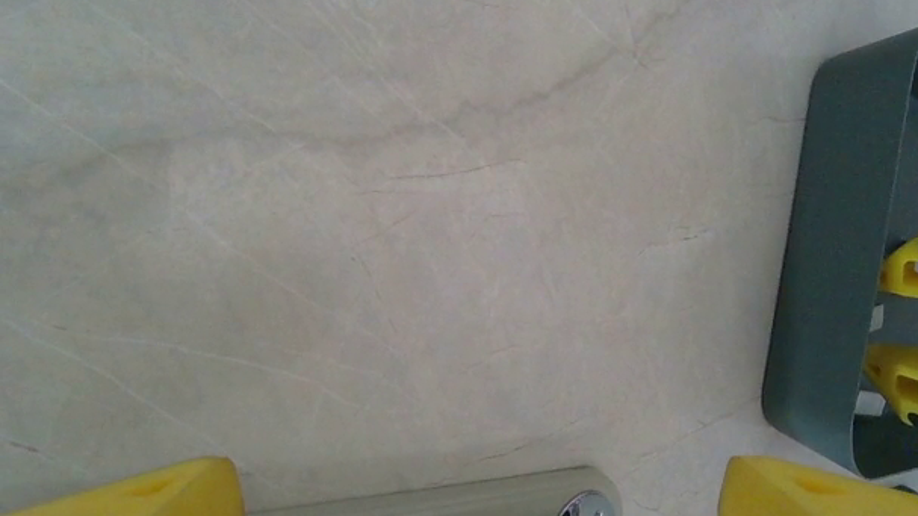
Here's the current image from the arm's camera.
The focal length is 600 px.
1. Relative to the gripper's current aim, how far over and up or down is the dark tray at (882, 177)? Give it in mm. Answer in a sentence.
Correction is 153 millimeters right and 4 millimeters up.
